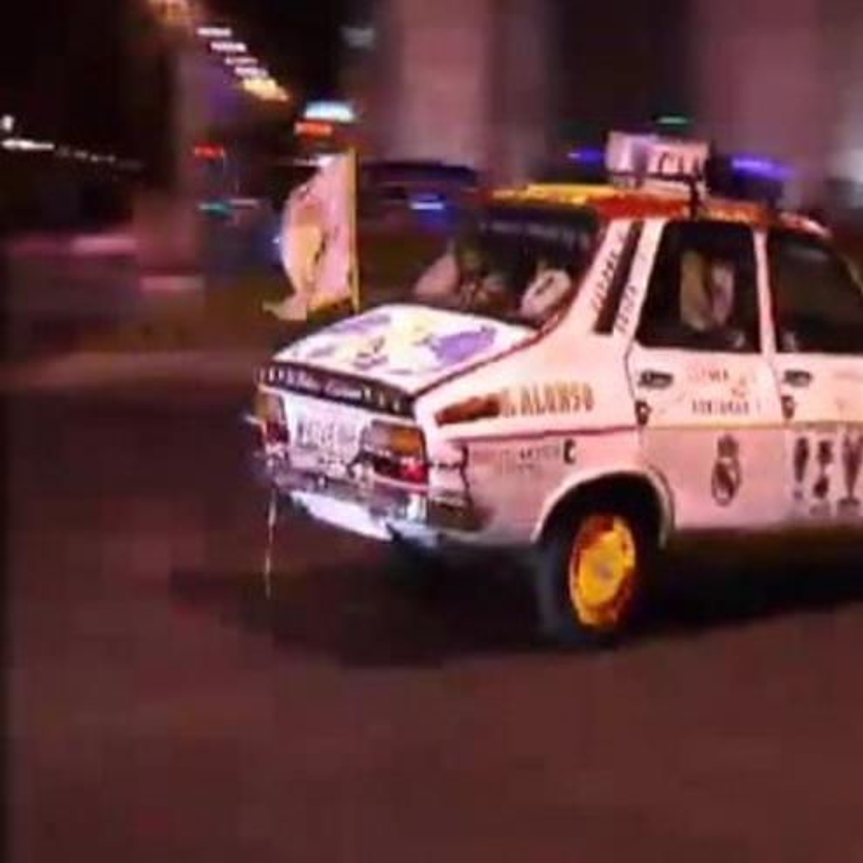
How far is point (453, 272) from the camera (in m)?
11.508
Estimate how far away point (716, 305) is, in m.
11.570
